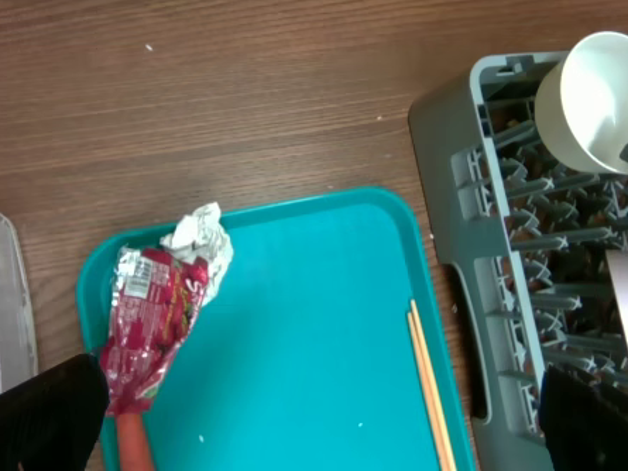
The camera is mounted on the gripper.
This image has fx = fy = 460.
### For a vector drawn from the white cup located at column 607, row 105 to the red snack wrapper in image coordinates, does its horizontal component point right or left?
Left.

### After swapping the positions of the white cup and the red snack wrapper in an editor, which side of the red snack wrapper is the white cup on, right or left?
Left.

### Suppose a haze effect is added that grows stronger toward the top of the picture; which of the red snack wrapper or the white cup looks hazier?
The white cup.

